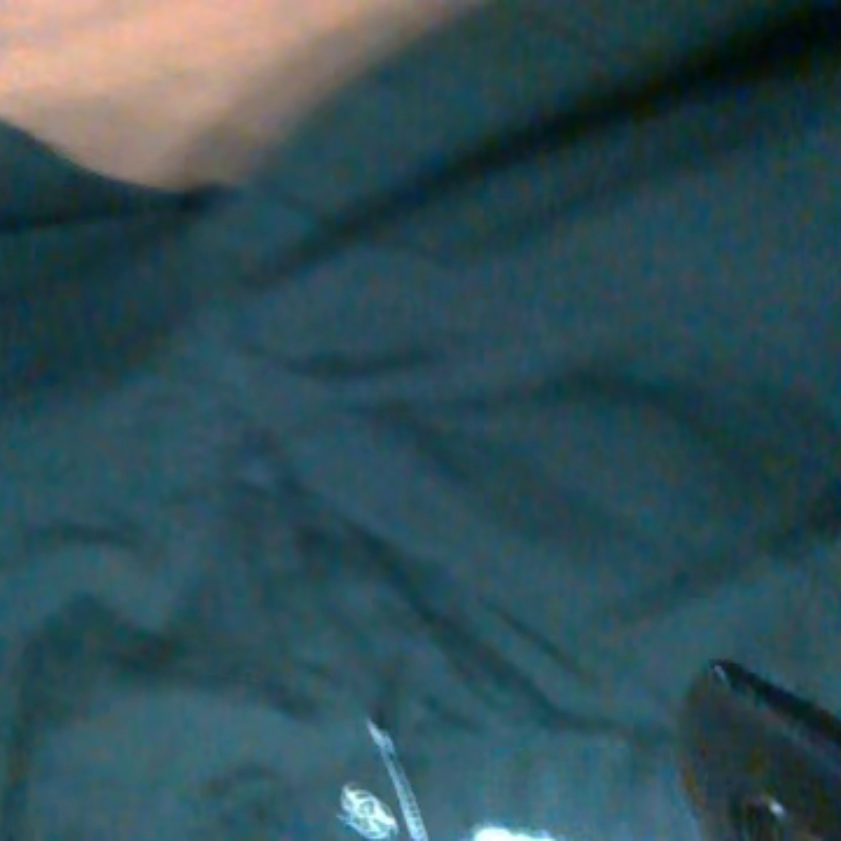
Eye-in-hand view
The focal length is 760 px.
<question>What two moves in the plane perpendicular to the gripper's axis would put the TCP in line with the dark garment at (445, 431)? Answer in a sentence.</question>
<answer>Shift 0.048 m to the right and 0.065 m down.</answer>
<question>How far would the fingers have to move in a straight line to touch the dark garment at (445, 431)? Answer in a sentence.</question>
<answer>Distance is 0.229 m.</answer>
